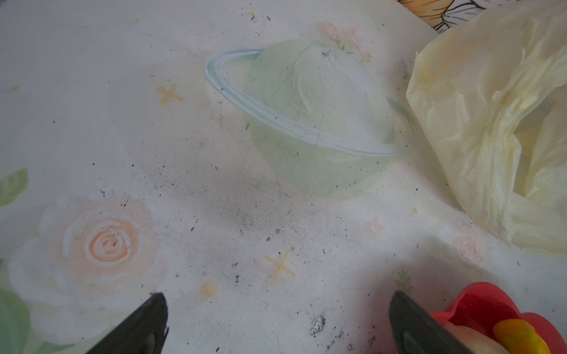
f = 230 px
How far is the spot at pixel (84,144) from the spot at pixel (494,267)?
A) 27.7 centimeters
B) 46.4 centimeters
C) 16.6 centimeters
B

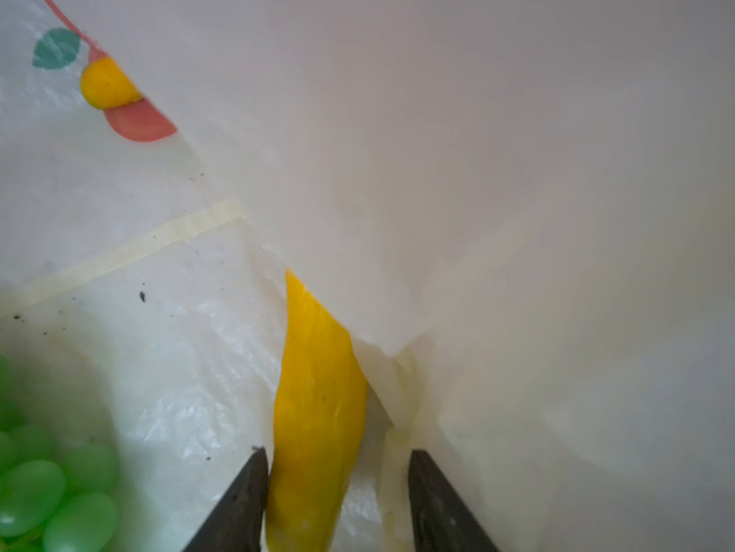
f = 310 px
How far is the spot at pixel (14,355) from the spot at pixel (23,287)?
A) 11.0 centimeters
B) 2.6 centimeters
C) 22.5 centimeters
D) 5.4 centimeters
B

